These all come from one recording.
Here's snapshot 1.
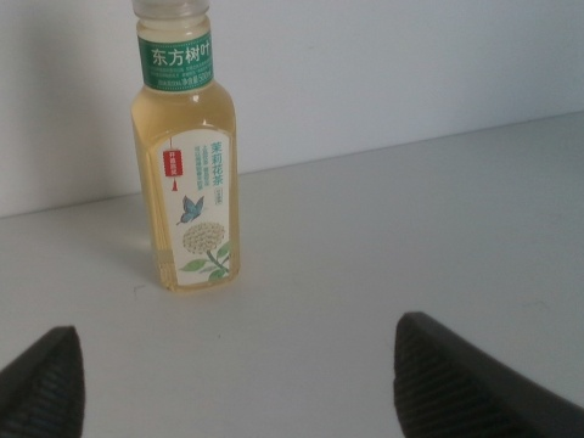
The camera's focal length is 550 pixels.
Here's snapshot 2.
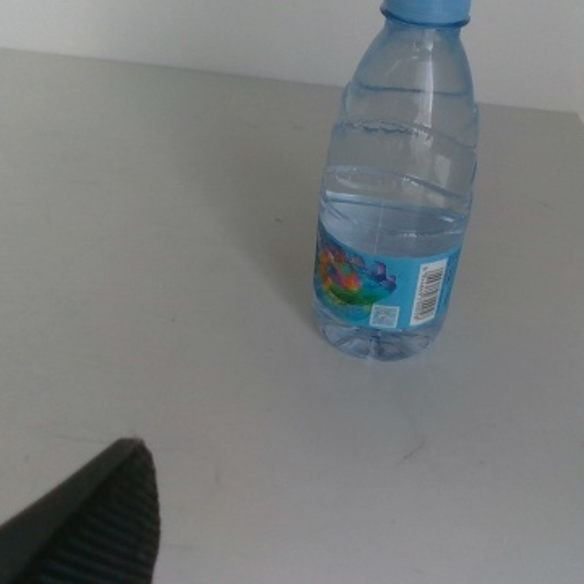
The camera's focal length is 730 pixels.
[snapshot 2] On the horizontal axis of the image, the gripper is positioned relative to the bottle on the left.
